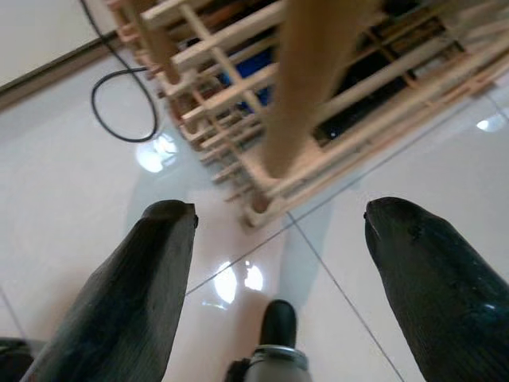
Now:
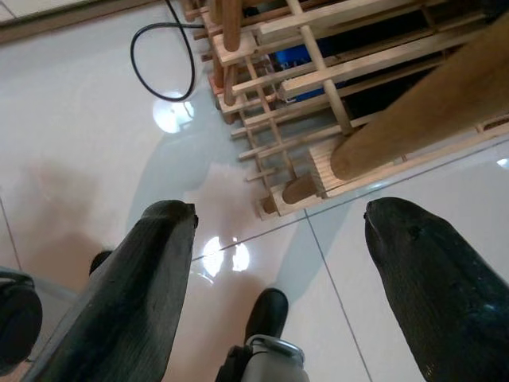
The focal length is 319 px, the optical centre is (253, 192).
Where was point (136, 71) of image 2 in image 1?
[101, 122]
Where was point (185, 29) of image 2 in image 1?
[138, 73]
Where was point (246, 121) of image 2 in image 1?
[203, 144]
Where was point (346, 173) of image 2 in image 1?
[280, 170]
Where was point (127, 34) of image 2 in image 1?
[85, 90]
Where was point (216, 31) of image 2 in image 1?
[157, 69]
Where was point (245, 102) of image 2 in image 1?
[207, 127]
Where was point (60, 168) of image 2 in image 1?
[46, 230]
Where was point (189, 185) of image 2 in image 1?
hidden
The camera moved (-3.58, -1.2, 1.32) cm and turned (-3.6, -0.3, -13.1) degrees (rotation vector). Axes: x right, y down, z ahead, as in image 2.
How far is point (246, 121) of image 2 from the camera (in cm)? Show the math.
In image 1: (203, 144)
Lens distortion: small
With the camera's turn undone = (203, 144) rotated by (3.6, 0.3, 13.1) degrees = (219, 113)
Parallax in x = 219 − 246 = -27 px
Pixels from centre = 219 − 253 = -34 px
Depth = (focal length × move right − pixels from centre × move ahead) ÷ parallax = (319 × (-3.58) − (-34) × 1.32) ÷ (-27) = (-1142.02 − (-44.88)) ÷ (-27) = -1097.14 ÷ (-27) = 40.6 cm
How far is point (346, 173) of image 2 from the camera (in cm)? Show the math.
In image 1: (280, 170)
Lens distortion: small
With the camera's turn undone = (280, 170) rotated by (3.6, 0.3, 13.1) degrees = (288, 157)
Parallax in x = 288 − 346 = -58 px
Pixels from centre = 288 − 253 = 35 px
Depth = (focal length × move right − pixels from centre × move ahead) ÷ parallax = (319 × (-3.58) − 35 × 1.32) ÷ (-58) = (-1142.02 − 46.2) ÷ (-58) = -1188.22 ÷ (-58) = 20.5 cm
